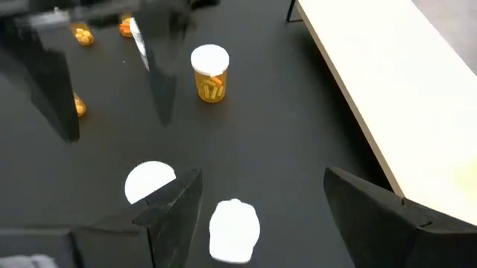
forward reach from fingertips to the white-capped bottle @ (234, 228) (mm) = 56
pre-approach fingertip alignment for the white-capped bottle @ (234, 228) (mm; positive means right and down) = [-15, +80]
